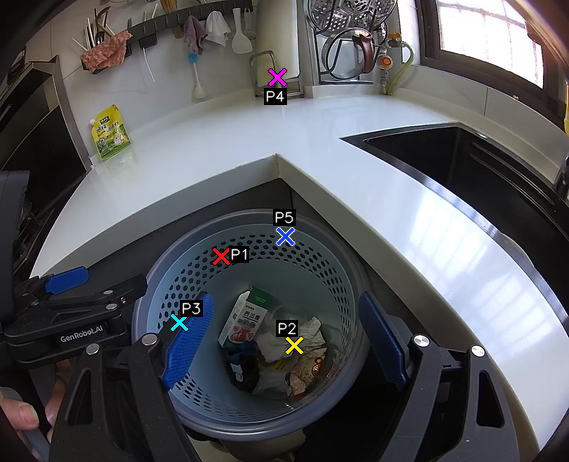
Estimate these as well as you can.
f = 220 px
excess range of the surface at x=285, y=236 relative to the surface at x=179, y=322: 21.2 cm
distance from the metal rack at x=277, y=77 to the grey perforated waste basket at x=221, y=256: 51.8 cm
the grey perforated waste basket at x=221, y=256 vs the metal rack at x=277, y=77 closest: The grey perforated waste basket
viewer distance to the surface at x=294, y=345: 38.2 cm
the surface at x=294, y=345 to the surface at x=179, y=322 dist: 34.6 cm
